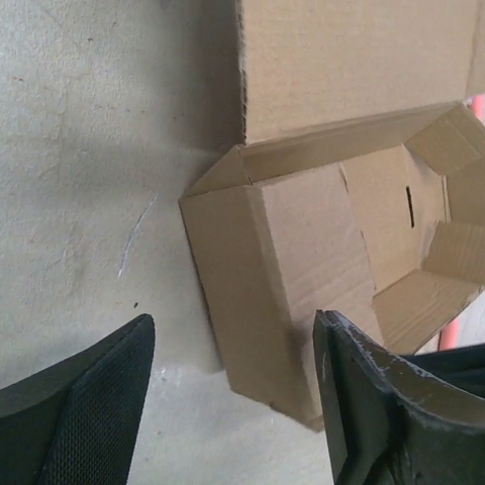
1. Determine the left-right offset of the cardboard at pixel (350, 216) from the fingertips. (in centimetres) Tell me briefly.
Approximately 4.2 cm to the right.
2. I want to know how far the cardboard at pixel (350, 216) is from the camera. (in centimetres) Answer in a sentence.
It's roughly 17.2 cm from the lens.
